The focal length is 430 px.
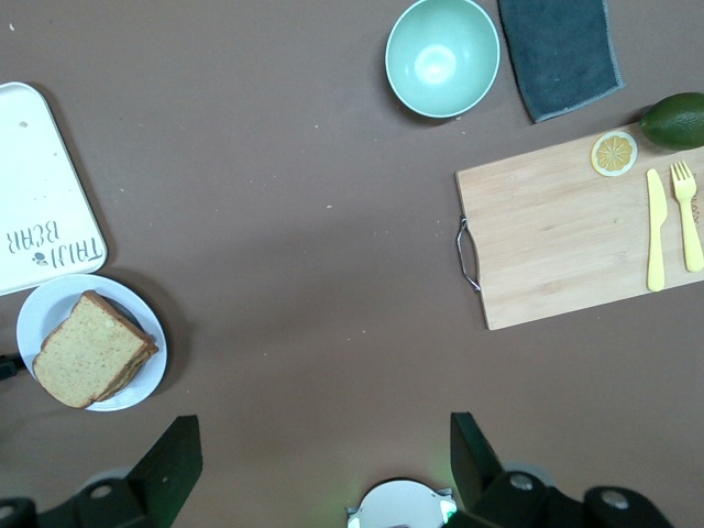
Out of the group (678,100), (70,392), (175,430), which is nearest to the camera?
(175,430)

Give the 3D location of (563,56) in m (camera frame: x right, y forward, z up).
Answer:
(0.266, 0.536, 0.266)

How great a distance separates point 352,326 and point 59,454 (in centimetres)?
55.5

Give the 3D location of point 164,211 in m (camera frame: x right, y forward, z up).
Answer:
(-0.272, 0.607, 0.077)

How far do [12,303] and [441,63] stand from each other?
720 millimetres

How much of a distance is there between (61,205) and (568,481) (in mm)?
901

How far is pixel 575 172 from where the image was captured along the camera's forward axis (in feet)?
1.851

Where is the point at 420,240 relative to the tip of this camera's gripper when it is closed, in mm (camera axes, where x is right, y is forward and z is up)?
(105, 442, 96)

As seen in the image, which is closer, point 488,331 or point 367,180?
point 367,180

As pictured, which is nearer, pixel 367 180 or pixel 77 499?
pixel 77 499

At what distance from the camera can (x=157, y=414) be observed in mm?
692

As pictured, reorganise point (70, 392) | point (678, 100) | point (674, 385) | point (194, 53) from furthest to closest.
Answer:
point (674, 385)
point (70, 392)
point (194, 53)
point (678, 100)

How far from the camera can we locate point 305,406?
679mm

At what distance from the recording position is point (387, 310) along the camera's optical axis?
0.634 m

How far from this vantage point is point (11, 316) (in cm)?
65.5

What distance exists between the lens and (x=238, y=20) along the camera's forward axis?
541 millimetres

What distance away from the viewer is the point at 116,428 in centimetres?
70.2

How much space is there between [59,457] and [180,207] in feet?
1.629

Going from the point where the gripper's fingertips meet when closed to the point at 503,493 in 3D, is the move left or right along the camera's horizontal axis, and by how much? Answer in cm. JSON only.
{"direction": "right", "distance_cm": 4.6}

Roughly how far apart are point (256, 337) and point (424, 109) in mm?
404

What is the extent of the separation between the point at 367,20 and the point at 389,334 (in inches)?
16.97

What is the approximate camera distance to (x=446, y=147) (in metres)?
0.573

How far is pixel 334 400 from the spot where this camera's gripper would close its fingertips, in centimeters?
53.4

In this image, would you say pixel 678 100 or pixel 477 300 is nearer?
pixel 678 100

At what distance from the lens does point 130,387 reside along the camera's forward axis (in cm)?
64.8

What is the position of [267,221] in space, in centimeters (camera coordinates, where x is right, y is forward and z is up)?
(-12.3, 60.5, 6.3)

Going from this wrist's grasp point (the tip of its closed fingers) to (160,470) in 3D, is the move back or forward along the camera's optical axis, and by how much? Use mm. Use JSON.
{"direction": "back", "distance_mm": 46}
